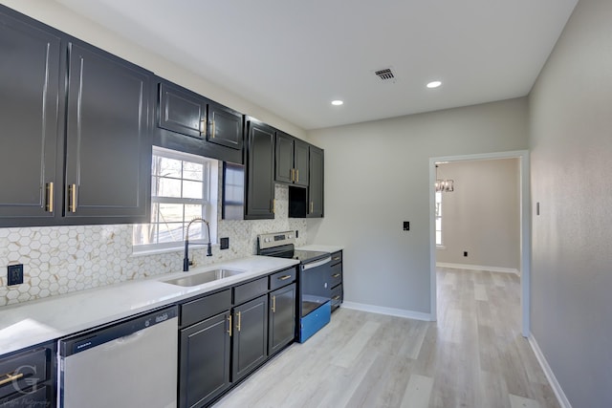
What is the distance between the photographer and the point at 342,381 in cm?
250

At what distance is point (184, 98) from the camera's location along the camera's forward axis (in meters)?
2.33

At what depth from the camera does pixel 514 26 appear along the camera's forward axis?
2102 mm

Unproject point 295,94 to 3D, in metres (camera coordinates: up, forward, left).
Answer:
(1.24, 3.34, 0.11)

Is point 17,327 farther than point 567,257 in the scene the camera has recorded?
No

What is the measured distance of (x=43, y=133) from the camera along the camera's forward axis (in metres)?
1.53

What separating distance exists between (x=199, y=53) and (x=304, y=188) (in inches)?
86.0

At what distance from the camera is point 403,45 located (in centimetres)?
233

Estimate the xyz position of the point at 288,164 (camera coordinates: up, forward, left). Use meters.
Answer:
(0.49, 3.69, 0.22)

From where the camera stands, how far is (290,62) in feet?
8.61

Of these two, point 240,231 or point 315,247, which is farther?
point 315,247

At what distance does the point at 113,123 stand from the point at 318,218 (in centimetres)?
323

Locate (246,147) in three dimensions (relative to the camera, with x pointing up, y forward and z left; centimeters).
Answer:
(57, 298, 60)

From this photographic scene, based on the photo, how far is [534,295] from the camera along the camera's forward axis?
310 centimetres

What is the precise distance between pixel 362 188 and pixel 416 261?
1.25m

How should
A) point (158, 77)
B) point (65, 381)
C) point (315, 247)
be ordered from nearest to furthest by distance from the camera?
point (65, 381), point (158, 77), point (315, 247)

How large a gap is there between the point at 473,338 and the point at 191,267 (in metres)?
3.14

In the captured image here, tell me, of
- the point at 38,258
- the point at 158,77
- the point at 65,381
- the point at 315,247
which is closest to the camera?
the point at 65,381

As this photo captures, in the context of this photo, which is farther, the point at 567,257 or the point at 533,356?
the point at 533,356

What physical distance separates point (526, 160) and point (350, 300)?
2.86m

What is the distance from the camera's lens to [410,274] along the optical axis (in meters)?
3.98

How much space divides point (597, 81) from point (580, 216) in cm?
79

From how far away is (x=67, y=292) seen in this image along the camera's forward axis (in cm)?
189
